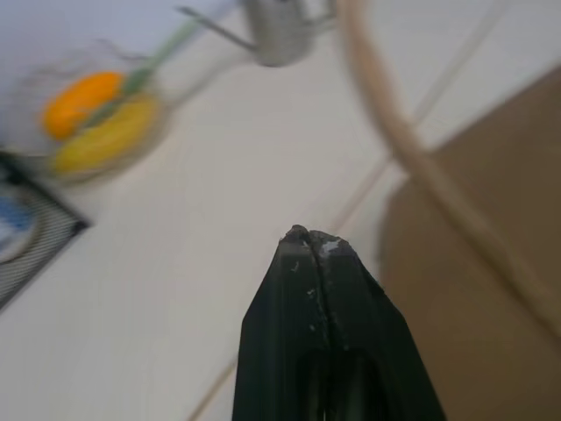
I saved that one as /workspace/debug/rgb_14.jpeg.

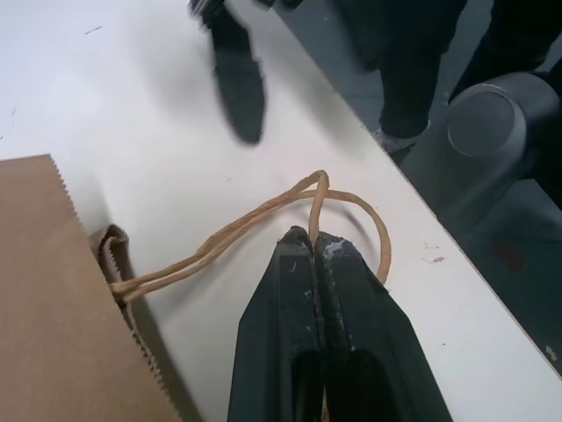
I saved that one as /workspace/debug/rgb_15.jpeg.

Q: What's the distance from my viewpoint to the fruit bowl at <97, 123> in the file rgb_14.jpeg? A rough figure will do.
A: 384 mm.
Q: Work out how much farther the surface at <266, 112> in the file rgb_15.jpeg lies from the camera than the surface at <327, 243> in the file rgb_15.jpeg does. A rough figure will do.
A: Something like 118 mm.
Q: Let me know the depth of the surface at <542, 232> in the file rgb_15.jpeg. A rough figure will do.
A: 820 mm, roughly.
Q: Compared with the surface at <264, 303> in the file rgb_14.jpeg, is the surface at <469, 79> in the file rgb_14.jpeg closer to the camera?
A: no
